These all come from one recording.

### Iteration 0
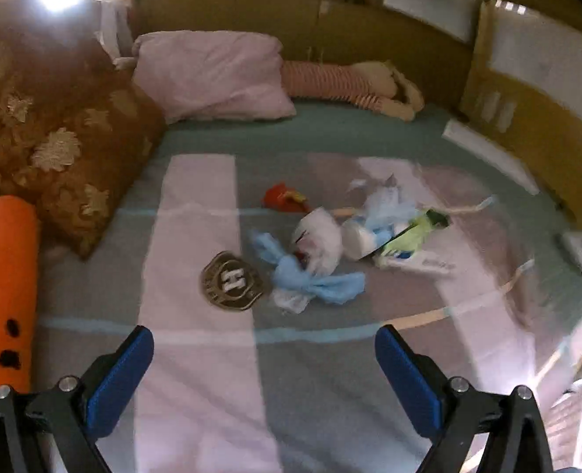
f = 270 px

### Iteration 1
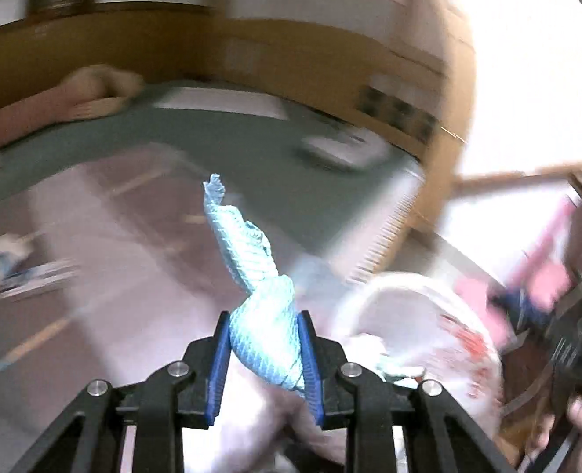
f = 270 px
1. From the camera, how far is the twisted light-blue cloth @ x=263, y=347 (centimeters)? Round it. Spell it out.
Nine centimetres.
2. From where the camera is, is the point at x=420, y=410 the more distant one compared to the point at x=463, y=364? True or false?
False.
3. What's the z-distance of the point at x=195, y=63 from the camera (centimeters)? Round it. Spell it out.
One hundred thirty-nine centimetres.
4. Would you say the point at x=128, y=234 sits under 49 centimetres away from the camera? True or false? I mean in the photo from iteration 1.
True.
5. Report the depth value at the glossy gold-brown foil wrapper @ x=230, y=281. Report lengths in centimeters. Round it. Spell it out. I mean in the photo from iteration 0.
Thirty-one centimetres.
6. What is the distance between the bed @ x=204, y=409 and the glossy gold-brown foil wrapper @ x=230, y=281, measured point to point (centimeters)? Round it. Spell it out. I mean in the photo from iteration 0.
Fifteen centimetres.
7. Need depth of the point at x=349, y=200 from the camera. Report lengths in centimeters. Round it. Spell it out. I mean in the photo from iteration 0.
Forty-seven centimetres.
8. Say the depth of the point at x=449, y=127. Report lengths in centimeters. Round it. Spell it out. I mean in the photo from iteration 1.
Fifty-five centimetres.
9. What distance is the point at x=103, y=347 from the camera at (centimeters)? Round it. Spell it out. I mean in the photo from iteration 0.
Twenty-two centimetres.
